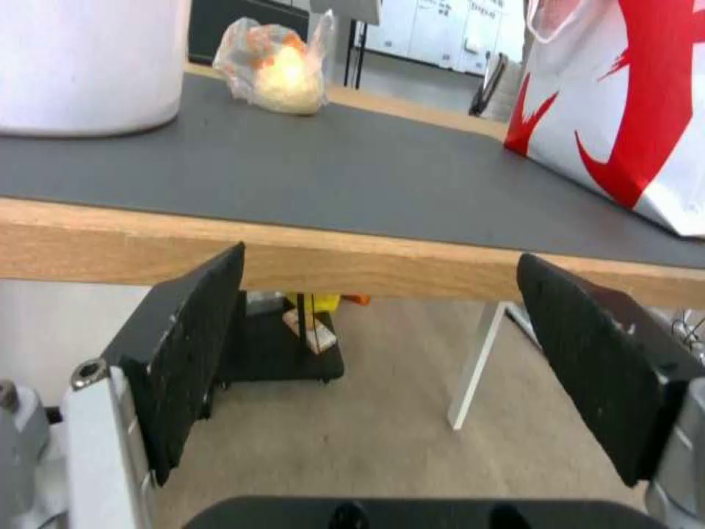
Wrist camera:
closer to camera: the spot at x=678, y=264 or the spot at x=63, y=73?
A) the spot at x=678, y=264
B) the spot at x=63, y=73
B
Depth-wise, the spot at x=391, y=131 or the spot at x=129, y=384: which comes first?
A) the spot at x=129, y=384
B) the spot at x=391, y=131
A
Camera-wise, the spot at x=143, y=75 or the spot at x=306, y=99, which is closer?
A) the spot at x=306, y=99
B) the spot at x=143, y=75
B
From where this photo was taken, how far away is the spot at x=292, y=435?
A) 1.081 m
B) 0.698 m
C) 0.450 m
A
